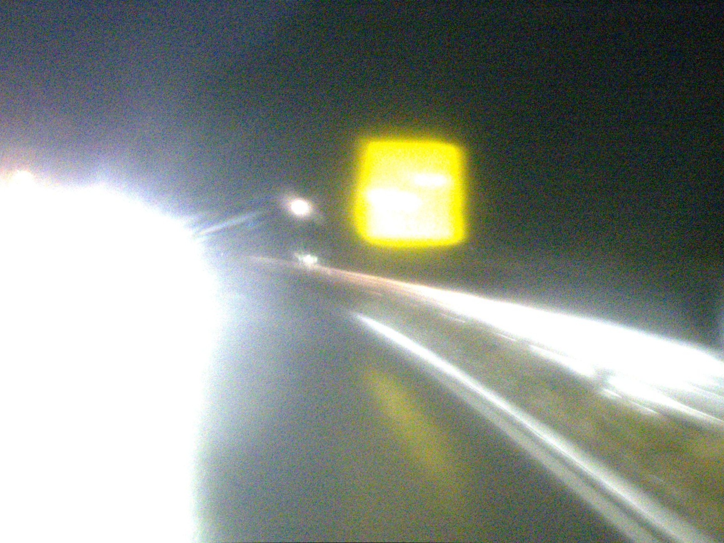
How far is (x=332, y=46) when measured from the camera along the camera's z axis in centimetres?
4457

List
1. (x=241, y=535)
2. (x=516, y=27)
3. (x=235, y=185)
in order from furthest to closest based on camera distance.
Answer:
(x=235, y=185) → (x=516, y=27) → (x=241, y=535)

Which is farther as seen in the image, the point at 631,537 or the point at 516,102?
the point at 516,102

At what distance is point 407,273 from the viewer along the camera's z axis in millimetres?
44988

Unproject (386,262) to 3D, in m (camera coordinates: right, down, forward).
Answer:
(0.71, -0.25, 44.99)

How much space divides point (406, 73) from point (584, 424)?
33.6 meters

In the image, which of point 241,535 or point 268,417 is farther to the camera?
point 268,417

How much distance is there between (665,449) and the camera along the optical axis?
396 inches

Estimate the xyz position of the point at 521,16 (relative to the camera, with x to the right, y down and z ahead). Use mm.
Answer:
(4550, -7243, 44314)

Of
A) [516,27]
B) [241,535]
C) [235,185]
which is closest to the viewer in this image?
[241,535]

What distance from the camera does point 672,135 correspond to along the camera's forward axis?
2791 cm

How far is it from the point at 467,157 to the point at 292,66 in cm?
568

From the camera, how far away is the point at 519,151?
4470cm

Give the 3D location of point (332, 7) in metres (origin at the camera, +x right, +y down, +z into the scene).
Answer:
(-0.84, -7.53, 44.46)

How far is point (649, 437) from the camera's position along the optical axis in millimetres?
10567

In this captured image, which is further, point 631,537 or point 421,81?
point 421,81

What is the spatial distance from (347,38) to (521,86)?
520 cm

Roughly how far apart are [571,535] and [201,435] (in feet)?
15.4

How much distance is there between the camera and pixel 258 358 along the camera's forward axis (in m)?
44.8

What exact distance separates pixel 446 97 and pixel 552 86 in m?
3.03

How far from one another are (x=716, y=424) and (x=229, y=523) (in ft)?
9.69

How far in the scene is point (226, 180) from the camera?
6027 centimetres

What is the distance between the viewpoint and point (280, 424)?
147ft
